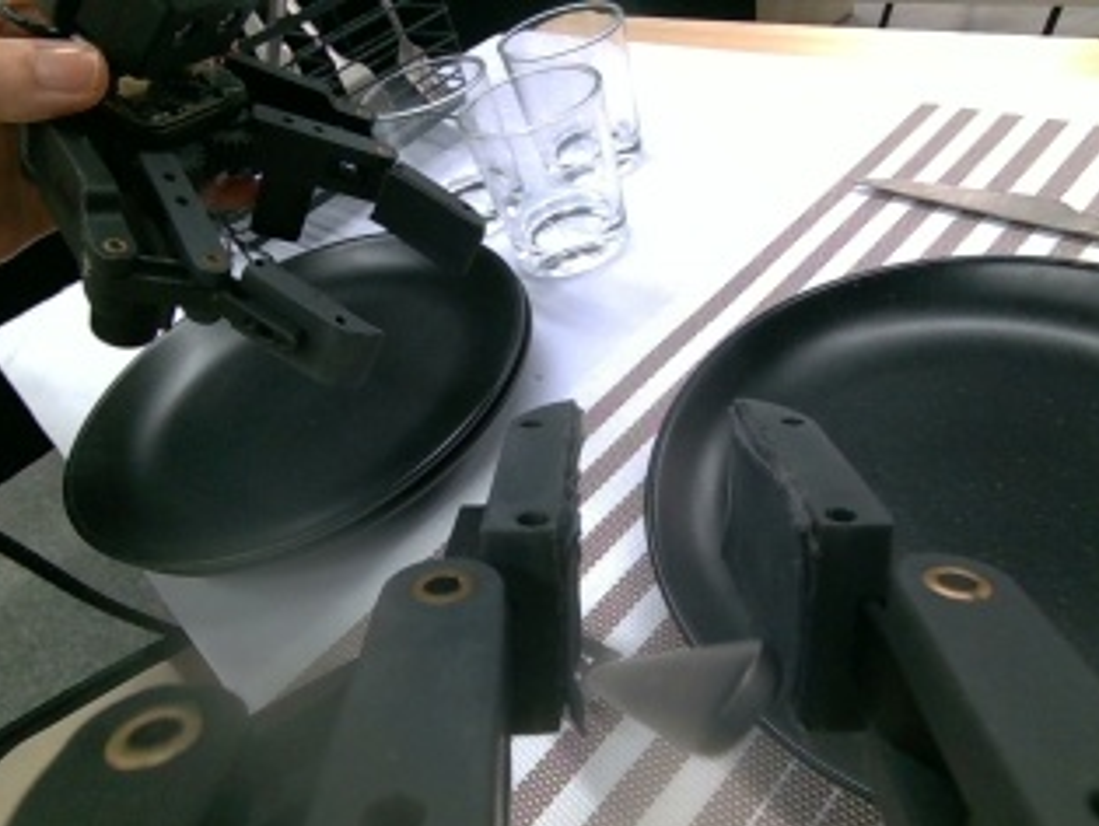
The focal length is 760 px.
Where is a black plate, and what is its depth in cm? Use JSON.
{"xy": [239, 463], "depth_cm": 33.1}
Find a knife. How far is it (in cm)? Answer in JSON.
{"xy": [1037, 211], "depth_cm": 33.8}
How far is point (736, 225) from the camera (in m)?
0.394
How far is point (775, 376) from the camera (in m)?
0.290
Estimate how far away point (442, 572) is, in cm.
7.1
